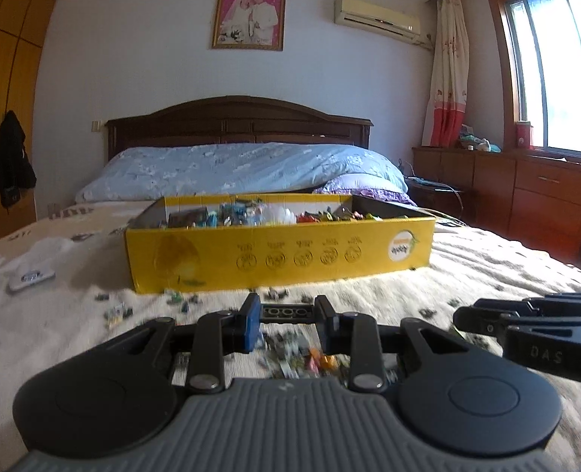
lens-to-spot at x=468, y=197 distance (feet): 5.3
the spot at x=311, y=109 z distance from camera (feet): 6.8
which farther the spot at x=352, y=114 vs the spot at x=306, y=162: spot at x=352, y=114
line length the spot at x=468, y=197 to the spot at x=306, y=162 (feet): 3.7
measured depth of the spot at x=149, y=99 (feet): 6.0
